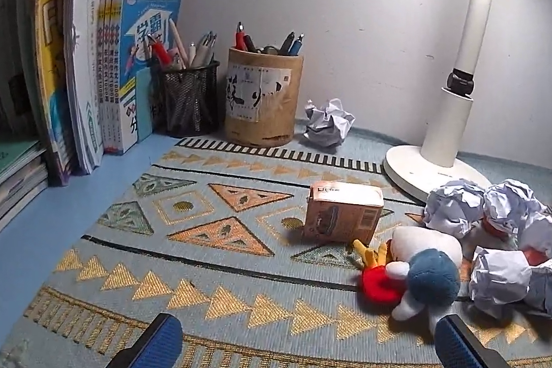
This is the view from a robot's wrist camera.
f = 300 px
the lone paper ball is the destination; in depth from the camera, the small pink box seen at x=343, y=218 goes farther
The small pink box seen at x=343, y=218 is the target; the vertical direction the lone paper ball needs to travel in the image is down.
